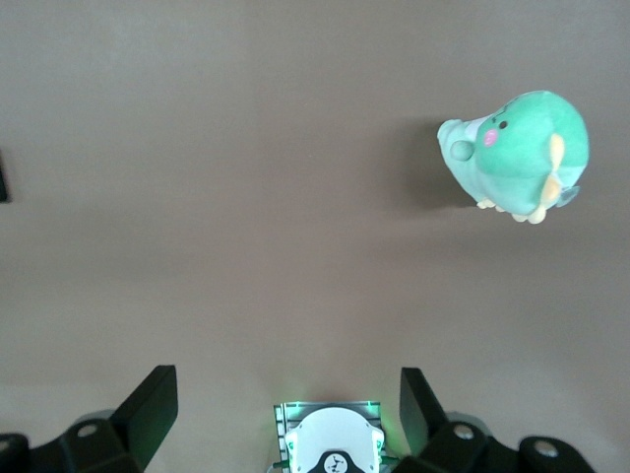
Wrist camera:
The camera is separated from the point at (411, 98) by 0.513 m.
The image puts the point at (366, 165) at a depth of 0.546 m.
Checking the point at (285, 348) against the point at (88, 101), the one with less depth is the point at (88, 101).
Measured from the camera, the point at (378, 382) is 0.687 m away.
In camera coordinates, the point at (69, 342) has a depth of 0.666 m.
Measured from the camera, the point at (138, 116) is 0.526 m away.
